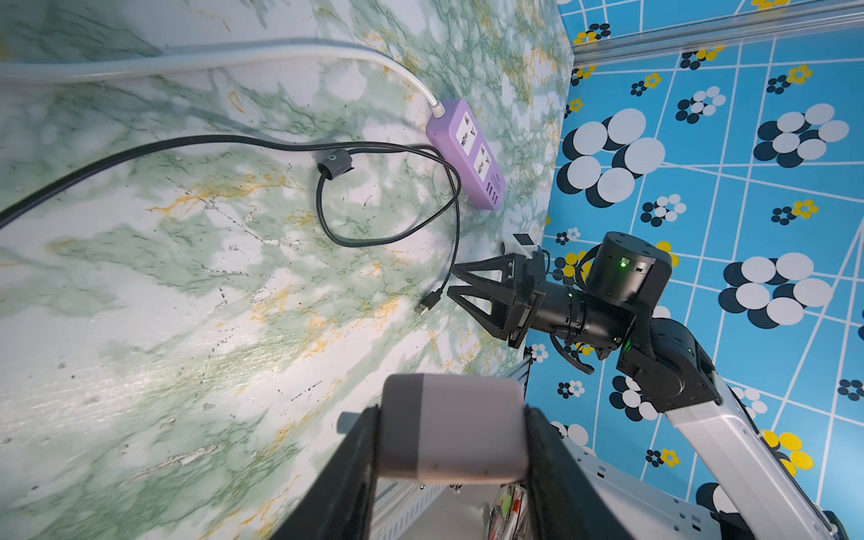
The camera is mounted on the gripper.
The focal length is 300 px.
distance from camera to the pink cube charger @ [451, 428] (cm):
8
